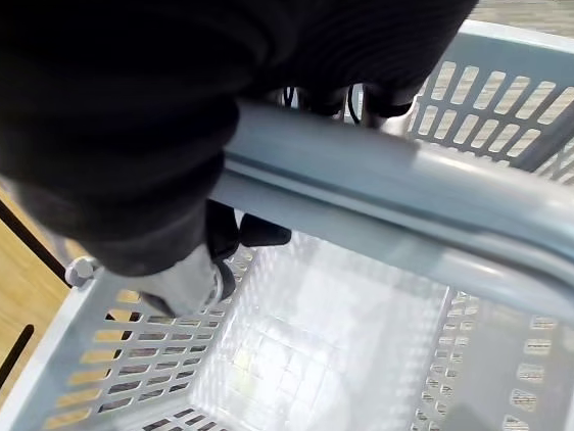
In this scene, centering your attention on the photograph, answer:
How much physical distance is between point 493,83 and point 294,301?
9.70 inches

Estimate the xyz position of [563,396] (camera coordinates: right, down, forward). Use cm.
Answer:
(12.6, 8.3, 14.3)

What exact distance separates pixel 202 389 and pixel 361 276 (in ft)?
0.654

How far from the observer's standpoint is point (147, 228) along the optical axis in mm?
59

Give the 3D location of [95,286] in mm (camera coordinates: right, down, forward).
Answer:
(-103, 38, 158)

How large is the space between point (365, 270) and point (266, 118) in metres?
0.288

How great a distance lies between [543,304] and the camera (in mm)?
63

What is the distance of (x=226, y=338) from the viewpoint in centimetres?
31.7

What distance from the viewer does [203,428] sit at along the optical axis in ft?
0.892

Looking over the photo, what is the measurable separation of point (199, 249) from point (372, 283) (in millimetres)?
275

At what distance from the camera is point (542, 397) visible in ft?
0.503

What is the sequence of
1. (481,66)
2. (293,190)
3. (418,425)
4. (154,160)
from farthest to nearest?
(418,425), (481,66), (293,190), (154,160)

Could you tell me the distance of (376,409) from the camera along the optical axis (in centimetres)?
28.2

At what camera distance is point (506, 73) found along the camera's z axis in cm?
19.6

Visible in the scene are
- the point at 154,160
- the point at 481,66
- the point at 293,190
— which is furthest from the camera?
the point at 481,66

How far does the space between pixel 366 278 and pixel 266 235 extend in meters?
0.232

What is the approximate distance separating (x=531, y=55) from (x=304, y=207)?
19.3cm

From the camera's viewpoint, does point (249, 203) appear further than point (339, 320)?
No

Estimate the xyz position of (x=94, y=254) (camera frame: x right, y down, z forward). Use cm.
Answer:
(-4.2, 0.9, 6.4)

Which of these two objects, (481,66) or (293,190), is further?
(481,66)

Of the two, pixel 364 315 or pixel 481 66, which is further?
pixel 364 315

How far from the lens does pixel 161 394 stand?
25.8cm

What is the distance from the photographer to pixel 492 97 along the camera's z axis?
0.700 feet
